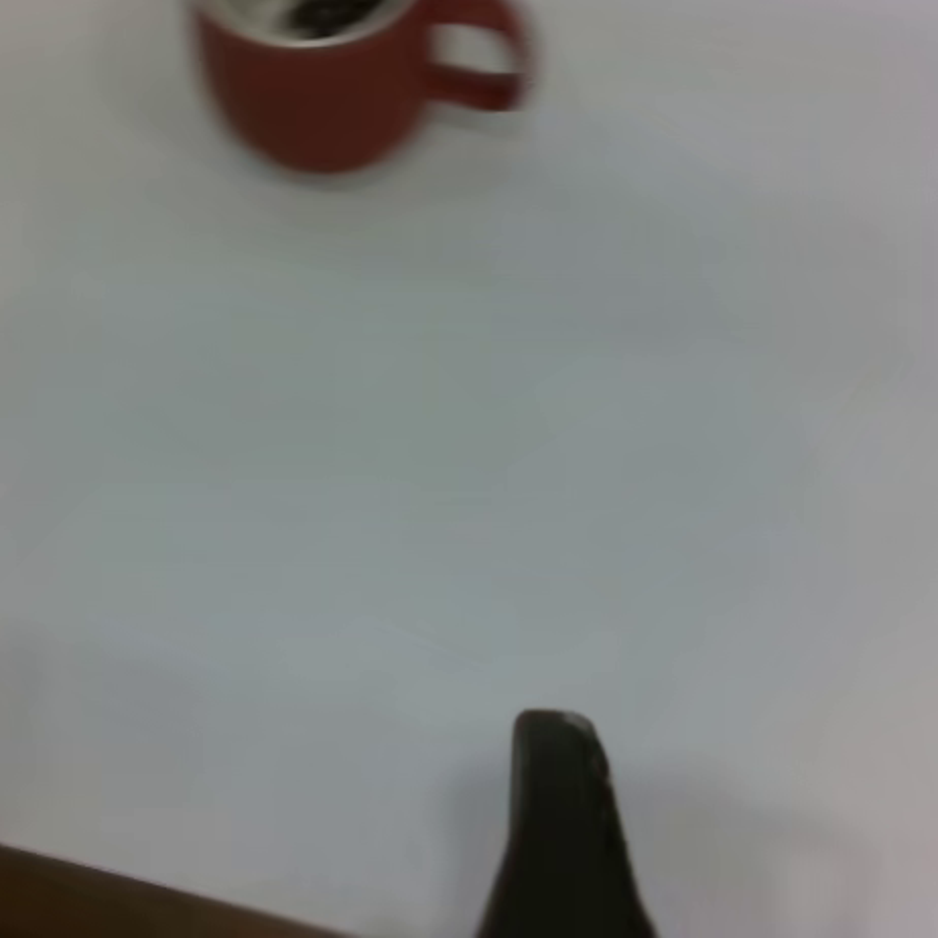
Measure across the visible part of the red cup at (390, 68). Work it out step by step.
Real size ≈ 12.6 cm
Endpoints: (204, 68), (530, 68)
Size in the image = 530 − 204 = 326 px
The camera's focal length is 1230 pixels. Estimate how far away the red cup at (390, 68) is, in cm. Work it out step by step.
Depth = focal length × real size / size in the image = 1230 × 12.6 / 326 = 47.5 cm
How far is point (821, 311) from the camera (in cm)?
47.5
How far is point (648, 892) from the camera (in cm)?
42.6
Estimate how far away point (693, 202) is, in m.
0.487
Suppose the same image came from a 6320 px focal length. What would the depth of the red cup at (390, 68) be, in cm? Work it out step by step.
Depth = focal length × real size / size in the image = 6320 × 12.6 / 326 = 244.3 cm
